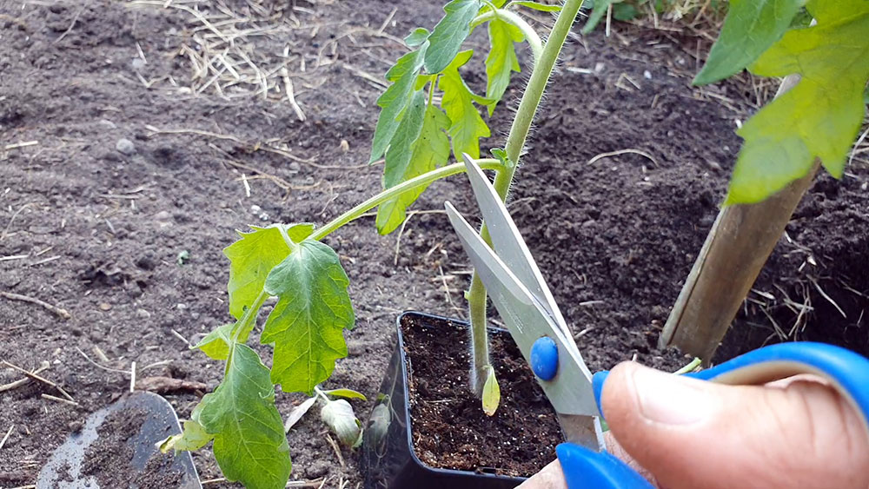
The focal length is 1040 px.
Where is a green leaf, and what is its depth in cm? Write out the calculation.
Position in the image: (307, 316)
Endpoints: (300, 389), (315, 241)
Apparent span = sqrt((315 - 300)**2 + (389 - 241)**2) = 149 px
True span ~ 5.2 cm
Depth = focal length * true span / apparent span = 1040 * 5.2 / 149 = 36.3 cm
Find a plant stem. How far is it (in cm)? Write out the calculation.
Position in the image: (399, 191)
Endpoints: (310, 236), (493, 158)
Apparent span = sqrt((493 - 310)**2 + (236 - 158)**2) = 199 px
True span ~ 7.1 cm
Depth = focal length * true span / apparent span = 1040 * 7.1 / 199 = 37.1 cm
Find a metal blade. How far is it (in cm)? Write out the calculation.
Position in the image: (528, 322)
Endpoints: (447, 202), (593, 414)
Apparent span = sqrt((593 - 447)**2 + (414 - 202)**2) = 257 px
True span ~ 8.8 cm
Depth = focal length * true span / apparent span = 1040 * 8.8 / 257 = 35.6 cm
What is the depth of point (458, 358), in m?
0.467
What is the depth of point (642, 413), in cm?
27.8
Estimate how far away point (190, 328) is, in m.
0.535
